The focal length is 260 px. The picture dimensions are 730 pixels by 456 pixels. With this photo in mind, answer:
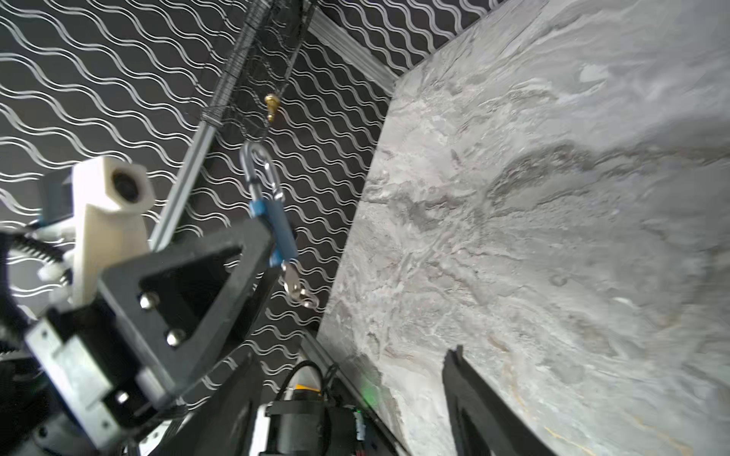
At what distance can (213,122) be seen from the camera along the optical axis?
0.549 meters

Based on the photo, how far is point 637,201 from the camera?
0.232m

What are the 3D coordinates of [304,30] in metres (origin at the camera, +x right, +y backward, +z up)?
(-0.112, -0.603, 0.424)

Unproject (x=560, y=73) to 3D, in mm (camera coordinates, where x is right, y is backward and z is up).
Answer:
(273, -334, 182)

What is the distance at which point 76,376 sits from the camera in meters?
0.106

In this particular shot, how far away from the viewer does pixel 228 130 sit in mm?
590

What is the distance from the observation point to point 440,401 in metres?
0.321

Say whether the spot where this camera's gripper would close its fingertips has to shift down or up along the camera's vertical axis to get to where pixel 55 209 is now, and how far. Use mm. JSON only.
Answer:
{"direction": "up", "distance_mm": 57}

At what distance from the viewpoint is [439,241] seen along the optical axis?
0.409m

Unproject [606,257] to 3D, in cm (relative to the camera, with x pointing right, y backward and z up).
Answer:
(23.6, -23.7, -3.1)

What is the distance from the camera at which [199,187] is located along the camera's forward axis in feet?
1.848

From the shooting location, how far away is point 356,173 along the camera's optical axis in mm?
760

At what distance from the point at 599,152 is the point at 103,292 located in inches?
16.36

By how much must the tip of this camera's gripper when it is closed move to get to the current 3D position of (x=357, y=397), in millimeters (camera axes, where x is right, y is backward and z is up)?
(10, -351, -238)

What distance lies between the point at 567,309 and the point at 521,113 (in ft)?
0.830

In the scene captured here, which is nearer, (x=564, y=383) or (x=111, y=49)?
(x=564, y=383)

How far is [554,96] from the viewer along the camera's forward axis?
1.079 ft

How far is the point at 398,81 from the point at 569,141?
0.538m

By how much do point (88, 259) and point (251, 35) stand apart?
0.630m

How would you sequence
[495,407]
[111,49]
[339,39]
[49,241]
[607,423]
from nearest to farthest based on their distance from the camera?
[495,407] < [49,241] < [607,423] < [111,49] < [339,39]

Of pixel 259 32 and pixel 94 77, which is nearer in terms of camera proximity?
pixel 94 77

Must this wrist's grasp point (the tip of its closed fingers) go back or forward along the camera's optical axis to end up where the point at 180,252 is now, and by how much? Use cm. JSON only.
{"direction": "forward", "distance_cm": 3.2}

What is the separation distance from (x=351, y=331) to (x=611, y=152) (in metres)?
0.466

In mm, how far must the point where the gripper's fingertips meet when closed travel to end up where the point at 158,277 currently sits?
101

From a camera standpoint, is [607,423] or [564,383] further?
[564,383]

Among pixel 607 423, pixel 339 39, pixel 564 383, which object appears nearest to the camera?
pixel 607 423

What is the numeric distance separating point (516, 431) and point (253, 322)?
0.159 m
